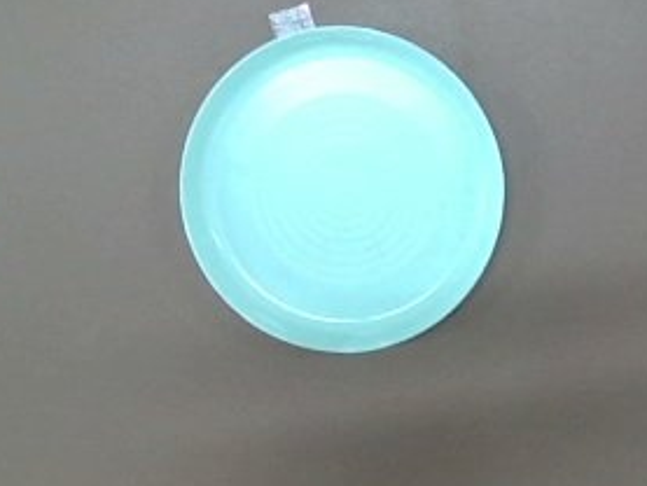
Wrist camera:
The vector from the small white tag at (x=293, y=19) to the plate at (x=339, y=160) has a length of 8.4 cm.
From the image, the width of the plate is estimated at 18.3 cm.
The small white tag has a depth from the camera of 51.6 cm.
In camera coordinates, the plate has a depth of 52.2 cm.
